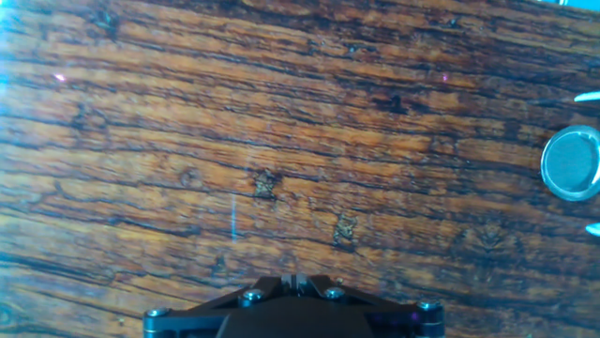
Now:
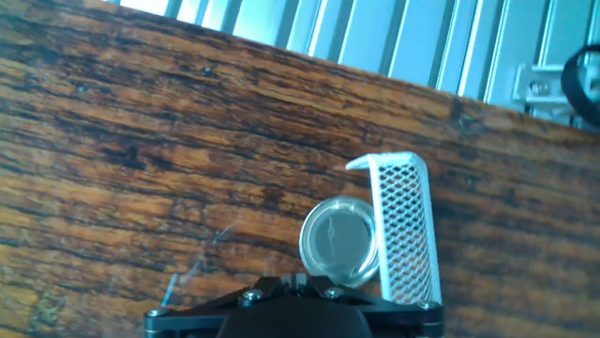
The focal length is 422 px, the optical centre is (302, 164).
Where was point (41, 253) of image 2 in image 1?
[336, 185]
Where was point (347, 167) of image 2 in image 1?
[575, 100]
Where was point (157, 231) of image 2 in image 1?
[421, 163]
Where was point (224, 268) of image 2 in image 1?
[475, 190]
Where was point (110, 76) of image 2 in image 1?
[373, 36]
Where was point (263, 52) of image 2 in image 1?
[500, 1]
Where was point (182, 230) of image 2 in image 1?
[440, 161]
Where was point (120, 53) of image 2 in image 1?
[380, 14]
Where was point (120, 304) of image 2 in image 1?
[397, 221]
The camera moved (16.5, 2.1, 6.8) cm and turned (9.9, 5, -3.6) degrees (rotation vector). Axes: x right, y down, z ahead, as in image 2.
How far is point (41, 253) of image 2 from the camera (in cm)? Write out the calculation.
Same point in image 1: (336, 185)
Lens distortion: small
With the camera's turn undone = (336, 185) rotated by (-9.9, -5, 3.6) degrees = (296, 260)
Shift in x = 296 − 41 = 255 px
Pixels from centre = 296 − 302 = -6 px
Depth = (focal length × move right − pixels from centre × move ahead) / shift = (422 × 16.5 − (-6) × 6.8) / 255 = (6963 − (-40.8)) / 255 = 7003.8 / 255 = 27.5 cm
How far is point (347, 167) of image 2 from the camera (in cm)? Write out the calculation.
Same point in image 1: (575, 100)
Lens distortion: small
With the camera's turn undone = (575, 100) rotated by (-9.9, -5, 3.6) degrees = (525, 190)
Shift in x = 525 − 347 = 178 px
Pixels from centre = 525 − 302 = 223 px
Depth = (focal length × move right − pixels from centre × move ahead) / shift = (422 × 16.5 − 223 × 6.8) / 178 = (6963 − 1516.4) / 178 = 5446.6 / 178 = 30.6 cm
